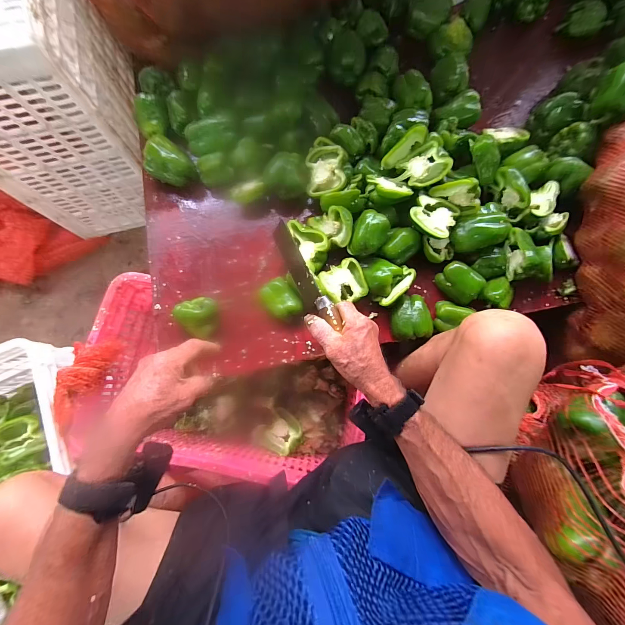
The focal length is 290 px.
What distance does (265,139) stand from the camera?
0.572m

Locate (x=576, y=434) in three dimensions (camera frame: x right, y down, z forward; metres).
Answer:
(0.350, 0.162, 0.382)

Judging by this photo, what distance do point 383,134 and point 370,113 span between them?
4.8cm

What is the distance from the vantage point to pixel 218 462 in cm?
50.9

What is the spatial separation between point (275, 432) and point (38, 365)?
18.30 inches

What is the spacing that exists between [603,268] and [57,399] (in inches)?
38.32

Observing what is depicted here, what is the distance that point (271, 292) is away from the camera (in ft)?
1.718

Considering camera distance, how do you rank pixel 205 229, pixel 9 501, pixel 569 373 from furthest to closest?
pixel 205 229
pixel 569 373
pixel 9 501

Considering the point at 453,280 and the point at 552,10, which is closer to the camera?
the point at 453,280

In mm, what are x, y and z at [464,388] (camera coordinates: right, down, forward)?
(182, 90, 345)

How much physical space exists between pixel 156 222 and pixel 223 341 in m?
0.288

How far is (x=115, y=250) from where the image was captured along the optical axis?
34.74 inches

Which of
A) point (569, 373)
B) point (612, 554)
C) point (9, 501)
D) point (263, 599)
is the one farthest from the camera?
point (569, 373)

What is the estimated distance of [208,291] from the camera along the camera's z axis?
22.19 inches

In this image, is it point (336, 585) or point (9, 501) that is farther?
point (9, 501)

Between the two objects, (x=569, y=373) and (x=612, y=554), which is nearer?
(x=612, y=554)

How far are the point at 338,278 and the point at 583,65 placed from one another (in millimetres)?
673

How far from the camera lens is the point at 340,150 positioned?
0.531 m

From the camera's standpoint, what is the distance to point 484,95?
2.110 feet

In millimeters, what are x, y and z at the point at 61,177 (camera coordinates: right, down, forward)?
(-559, -301, 642)

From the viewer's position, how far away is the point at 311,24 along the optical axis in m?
0.639

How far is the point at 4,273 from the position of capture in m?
0.824

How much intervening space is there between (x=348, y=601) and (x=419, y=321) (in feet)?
1.299
